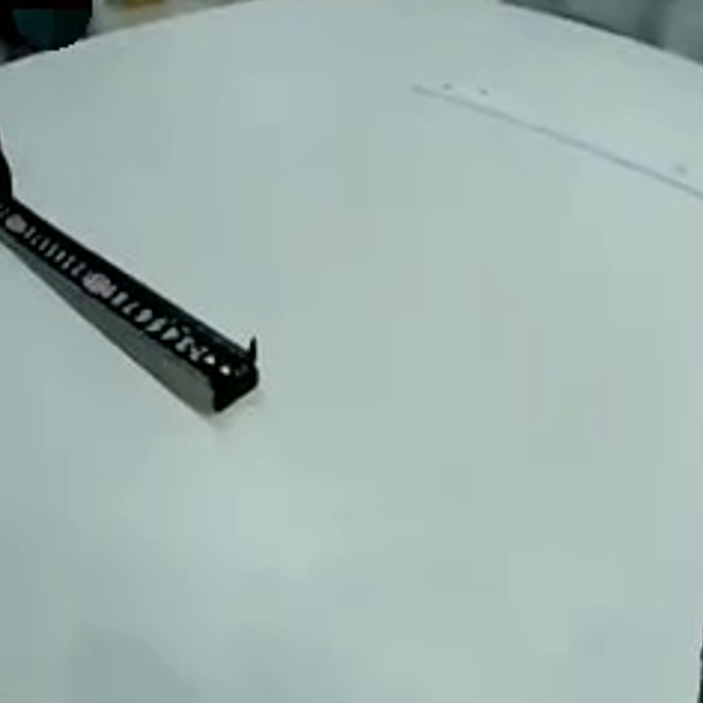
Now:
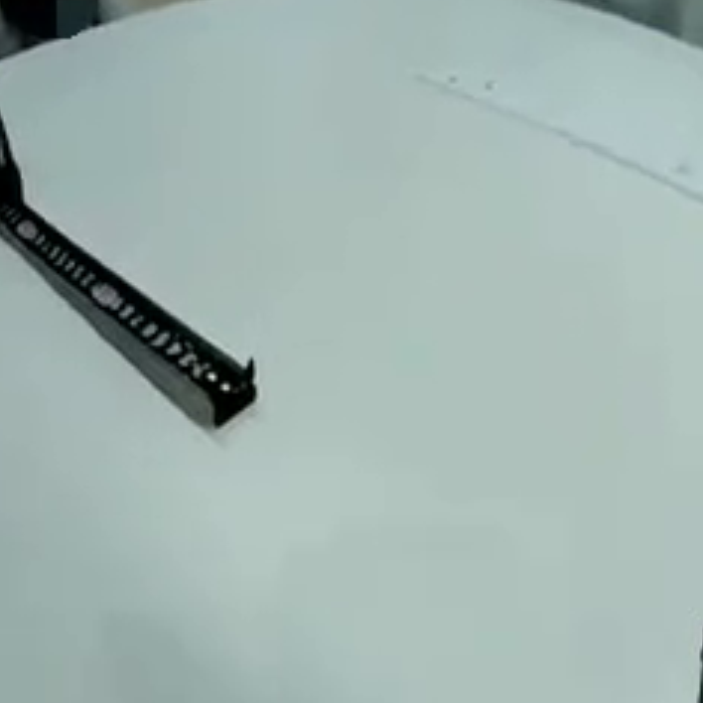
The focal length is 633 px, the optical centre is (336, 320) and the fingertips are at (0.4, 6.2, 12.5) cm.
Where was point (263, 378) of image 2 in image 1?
[264, 361]
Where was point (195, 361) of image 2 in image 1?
[192, 346]
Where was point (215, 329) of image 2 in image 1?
[213, 316]
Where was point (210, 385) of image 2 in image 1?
[208, 369]
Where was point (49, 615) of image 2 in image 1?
[33, 610]
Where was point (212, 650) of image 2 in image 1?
[213, 648]
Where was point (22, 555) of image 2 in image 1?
[6, 548]
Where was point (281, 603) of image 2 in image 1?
[287, 596]
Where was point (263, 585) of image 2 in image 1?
[260, 580]
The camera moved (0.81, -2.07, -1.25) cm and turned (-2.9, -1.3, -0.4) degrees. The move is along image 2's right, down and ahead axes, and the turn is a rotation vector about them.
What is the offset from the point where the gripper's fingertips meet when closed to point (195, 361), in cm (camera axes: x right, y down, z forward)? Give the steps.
Match in image 1: (192, 346)
Lens distortion: small
With the camera's turn undone = (192, 346) rotated by (2.9, 1.3, 0.4) degrees = (207, 313)
Shift in y = 313 - 361 = -48 px
Pixels from centre = 313 - 320 = -7 px
Depth = (focal length * move down - pixels from centre * move ahead) / shift = (633 * (-2.07) - (-7) * (-1.25)) / (-48) = (-1310.31 - 8.75) / (-48) = -1319.06 / (-48) = 27.5 cm
Right of the camera = (x - centre x) * depth / focal length = (195 - 336) * 27.5 / 633 = -6.1 cm
Down from the camera = (y - centre y) * depth / focal length = (361 - 320) * 27.5 / 633 = 1.8 cm
Offset = (right, down, depth) - fingertips = (-6.1, 1.8, 27.5) - (0.4, 6.2, 12.5) = (-6.5, -4.4, 15.0) cm
Between the fingers? no
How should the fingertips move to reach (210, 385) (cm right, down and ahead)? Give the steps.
Match in image 1: (208, 369)
Lens distortion: small
With the camera's turn undone = (208, 369) rotated by (2.9, 1.3, 0.4) degrees = (223, 336)
Shift in y = 336 - 385 = -49 px
Pixels from centre = 336 - 320 = 16 px
Depth = (focal length * move down - pixels from centre * move ahead) / shift = (633 * (-2.07) - 16 * (-1.25)) / (-49) = (-1310.31 - (-20)) / (-49) = -1290.31 / (-49) = 26.3 cm
Right of the camera = (x - centre x) * depth / focal length = (210 - 336) * 26.3 / 633 = -5.2 cm
Down from the camera = (y - centre y) * depth / focal length = (385 - 320) * 26.3 / 633 = 2.7 cm
Offset = (right, down, depth) - fingertips = (-5.2, 2.7, 26.3) - (0.4, 6.2, 12.5) = (-5.6, -3.5, 13.8) cm
Between the fingers? no
